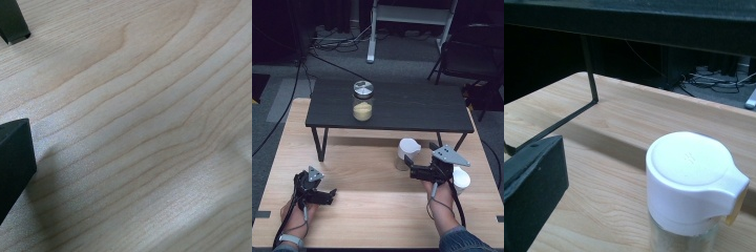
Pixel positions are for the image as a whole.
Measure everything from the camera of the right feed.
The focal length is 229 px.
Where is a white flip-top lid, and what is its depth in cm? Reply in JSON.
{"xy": [690, 178], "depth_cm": 13.9}
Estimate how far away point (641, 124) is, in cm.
42.0
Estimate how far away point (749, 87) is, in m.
2.111
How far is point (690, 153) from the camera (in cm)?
15.7
